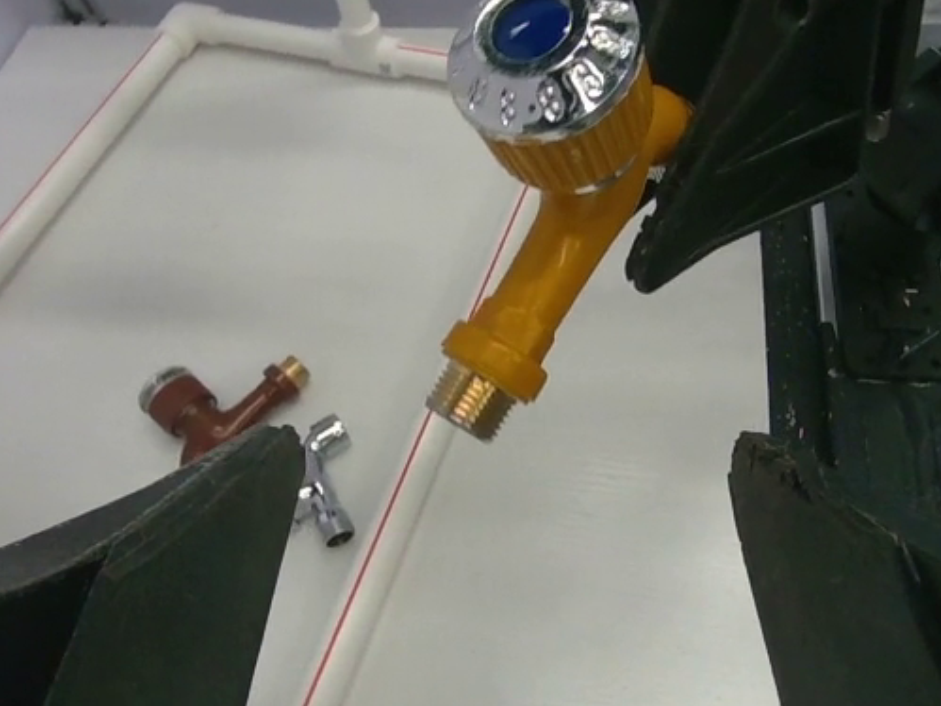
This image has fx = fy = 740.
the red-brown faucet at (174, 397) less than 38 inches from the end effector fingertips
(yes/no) yes
